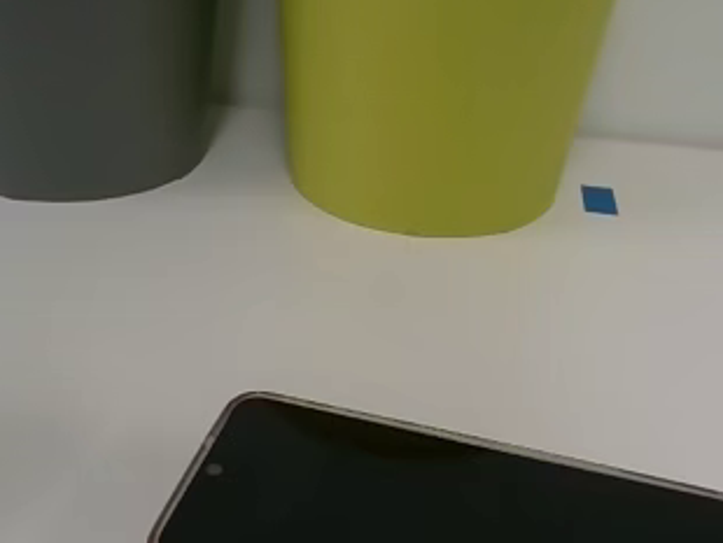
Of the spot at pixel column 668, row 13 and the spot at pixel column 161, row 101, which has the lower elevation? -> the spot at pixel column 161, row 101
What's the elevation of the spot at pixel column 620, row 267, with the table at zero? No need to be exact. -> 0 inches
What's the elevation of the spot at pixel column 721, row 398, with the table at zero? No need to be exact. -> 0 inches
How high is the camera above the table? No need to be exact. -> 9 inches
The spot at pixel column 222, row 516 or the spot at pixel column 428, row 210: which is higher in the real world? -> the spot at pixel column 222, row 516
